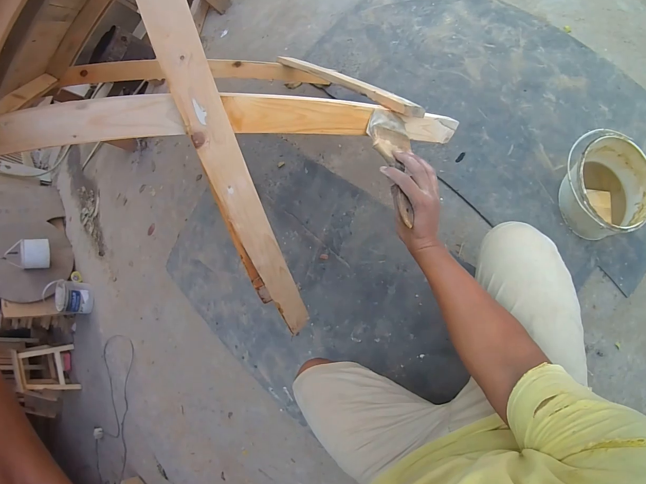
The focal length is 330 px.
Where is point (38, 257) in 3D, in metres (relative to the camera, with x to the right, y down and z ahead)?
(-1.503, 0.100, 1.256)

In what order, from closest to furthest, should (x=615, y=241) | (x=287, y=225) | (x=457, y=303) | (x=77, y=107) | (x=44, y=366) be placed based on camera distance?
(x=77, y=107) → (x=457, y=303) → (x=615, y=241) → (x=287, y=225) → (x=44, y=366)

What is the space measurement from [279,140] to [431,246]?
2.246ft

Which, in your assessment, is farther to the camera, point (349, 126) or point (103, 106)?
point (349, 126)

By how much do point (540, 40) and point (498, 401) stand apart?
912 mm

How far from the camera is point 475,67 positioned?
2.394 ft

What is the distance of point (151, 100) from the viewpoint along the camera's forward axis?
31.6cm

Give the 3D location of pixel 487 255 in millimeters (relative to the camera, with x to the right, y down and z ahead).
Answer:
(259, 23, 472)

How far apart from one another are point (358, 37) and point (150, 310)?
4.241 ft

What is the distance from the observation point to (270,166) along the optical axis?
990 millimetres

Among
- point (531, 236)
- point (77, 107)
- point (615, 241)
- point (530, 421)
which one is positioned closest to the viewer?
point (530, 421)

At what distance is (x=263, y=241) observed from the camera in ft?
1.59

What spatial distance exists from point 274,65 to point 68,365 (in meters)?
2.39

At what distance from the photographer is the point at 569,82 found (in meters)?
0.60

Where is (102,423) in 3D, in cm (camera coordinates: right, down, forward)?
(-139.3, 116.9, 151.0)

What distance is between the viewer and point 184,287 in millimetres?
1106

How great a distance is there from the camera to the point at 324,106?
1.435ft

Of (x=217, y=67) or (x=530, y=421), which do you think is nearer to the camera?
(x=530, y=421)

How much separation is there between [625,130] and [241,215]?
2.933ft

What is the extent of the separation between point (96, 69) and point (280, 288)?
69.6 centimetres

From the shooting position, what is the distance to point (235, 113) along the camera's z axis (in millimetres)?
379

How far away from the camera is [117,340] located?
1298mm

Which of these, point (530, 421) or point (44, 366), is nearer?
point (530, 421)
